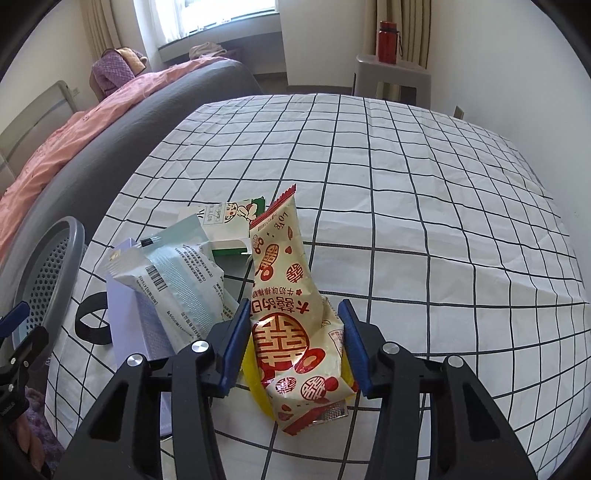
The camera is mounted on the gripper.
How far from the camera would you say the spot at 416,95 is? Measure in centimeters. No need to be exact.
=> 60 centimeters
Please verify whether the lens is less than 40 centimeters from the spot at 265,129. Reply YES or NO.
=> YES
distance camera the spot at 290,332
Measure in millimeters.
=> 101 millimeters
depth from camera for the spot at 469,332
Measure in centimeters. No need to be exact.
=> 13 centimeters
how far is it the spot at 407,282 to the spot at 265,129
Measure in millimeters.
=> 287 millimeters
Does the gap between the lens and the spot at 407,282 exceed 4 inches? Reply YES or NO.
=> YES
